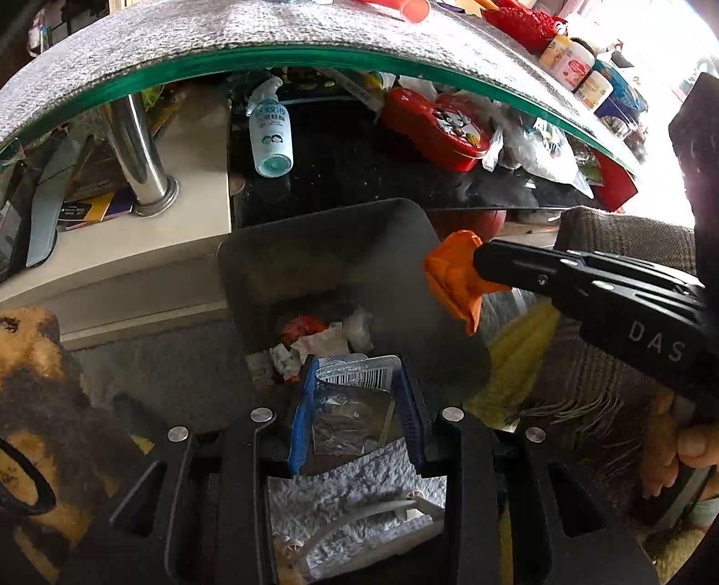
Q1. How far into the scene is the pale blue spray bottle @ x=270, y=134, counting from the camera? Round it.
A1. Roughly 0.23m

Q2. What's the range from the camera to the red scrap @ x=302, y=327? Round it.
A2. Roughly 0.20m

Q3. Find the distance between the red scrap @ x=302, y=327 and the red tin @ x=437, y=127. Round it.
A3. Roughly 0.28m

Q4. Quick one: depth of the spot at pixel x=200, y=269? Round it.
A4. Roughly 0.25m

Q5. Need the closer of the dark grey trash bin @ x=390, y=234 and the grey carpet @ x=174, y=372 to the camera.
A5. The dark grey trash bin

Q6. camera to the red tin @ x=437, y=127 distance pls
Round it.
A6. Roughly 0.29m

